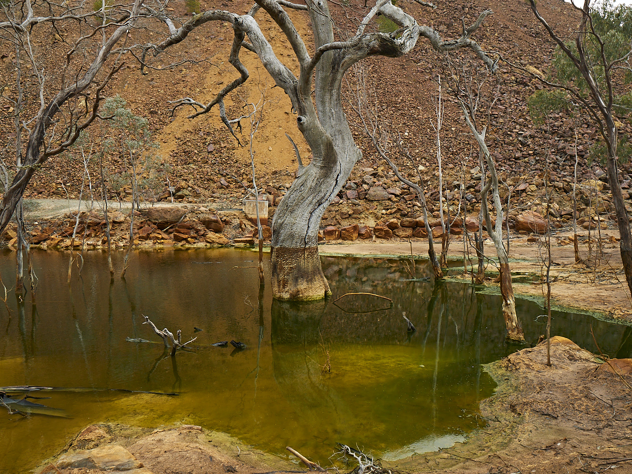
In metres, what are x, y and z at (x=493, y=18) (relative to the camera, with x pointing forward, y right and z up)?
(37.39, 13.74, 16.96)

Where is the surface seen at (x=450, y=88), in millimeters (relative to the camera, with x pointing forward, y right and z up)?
(7138, 1990, 2188)

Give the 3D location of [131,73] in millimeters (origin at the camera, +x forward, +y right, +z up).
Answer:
(33693, -12683, 11232)

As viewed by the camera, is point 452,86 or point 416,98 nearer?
point 452,86

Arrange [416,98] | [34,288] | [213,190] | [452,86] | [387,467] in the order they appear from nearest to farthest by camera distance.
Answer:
[387,467], [34,288], [452,86], [213,190], [416,98]

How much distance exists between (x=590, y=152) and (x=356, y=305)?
526 inches

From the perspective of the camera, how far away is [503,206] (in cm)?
1914

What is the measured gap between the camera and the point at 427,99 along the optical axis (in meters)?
31.2

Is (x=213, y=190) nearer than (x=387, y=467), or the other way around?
(x=387, y=467)

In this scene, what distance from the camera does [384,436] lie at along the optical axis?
3.91 metres

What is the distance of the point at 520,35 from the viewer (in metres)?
35.8

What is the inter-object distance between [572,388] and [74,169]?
27953 mm

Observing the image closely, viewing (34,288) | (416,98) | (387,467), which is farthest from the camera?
(416,98)

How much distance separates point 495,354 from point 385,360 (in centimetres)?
142

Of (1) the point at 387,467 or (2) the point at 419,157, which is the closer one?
(1) the point at 387,467

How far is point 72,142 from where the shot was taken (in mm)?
3478

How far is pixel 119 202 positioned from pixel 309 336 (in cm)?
1597

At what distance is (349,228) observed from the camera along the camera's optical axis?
60.4 feet

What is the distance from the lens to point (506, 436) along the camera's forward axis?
377cm

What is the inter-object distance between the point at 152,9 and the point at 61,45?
32720mm

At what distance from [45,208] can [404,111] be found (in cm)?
2053

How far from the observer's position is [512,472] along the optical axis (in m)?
3.07

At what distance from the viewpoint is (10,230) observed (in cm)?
1738
